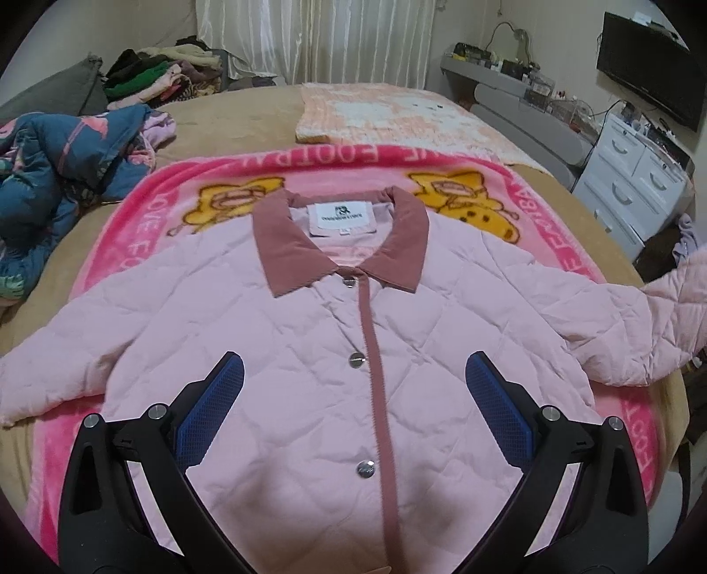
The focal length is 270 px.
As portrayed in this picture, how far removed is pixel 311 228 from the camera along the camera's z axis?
0.349 meters

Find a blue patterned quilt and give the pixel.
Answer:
[58, 164]

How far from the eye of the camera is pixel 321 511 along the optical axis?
147 millimetres

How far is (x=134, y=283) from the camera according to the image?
0.264 m

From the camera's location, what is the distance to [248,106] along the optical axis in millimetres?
876

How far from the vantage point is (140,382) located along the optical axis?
192mm

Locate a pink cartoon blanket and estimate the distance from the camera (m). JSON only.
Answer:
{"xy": [150, 212], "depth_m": 0.400}

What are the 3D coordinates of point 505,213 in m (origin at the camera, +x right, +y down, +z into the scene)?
(0.290, -0.129, 0.447)

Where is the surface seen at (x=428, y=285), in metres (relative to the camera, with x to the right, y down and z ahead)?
(0.086, 0.004, 0.299)

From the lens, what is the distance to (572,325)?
24.4 cm

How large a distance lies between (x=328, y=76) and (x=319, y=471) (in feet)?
8.746

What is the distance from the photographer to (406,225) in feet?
1.102

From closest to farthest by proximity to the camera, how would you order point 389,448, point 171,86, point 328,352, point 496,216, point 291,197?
point 389,448 → point 328,352 → point 291,197 → point 496,216 → point 171,86

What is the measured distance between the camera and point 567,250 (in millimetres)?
390

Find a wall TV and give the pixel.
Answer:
[654, 66]

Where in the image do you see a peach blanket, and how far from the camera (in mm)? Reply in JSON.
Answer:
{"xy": [398, 115], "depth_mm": 814}

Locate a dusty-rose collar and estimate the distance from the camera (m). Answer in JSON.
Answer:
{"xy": [292, 239], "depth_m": 0.312}

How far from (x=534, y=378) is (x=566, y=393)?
0.047m

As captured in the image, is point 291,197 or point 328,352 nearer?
point 328,352

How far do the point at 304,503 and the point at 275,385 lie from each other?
0.348 feet

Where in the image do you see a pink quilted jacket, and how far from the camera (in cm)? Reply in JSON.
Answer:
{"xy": [309, 318], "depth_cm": 26.5}

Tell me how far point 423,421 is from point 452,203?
374 millimetres

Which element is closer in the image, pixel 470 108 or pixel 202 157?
pixel 202 157
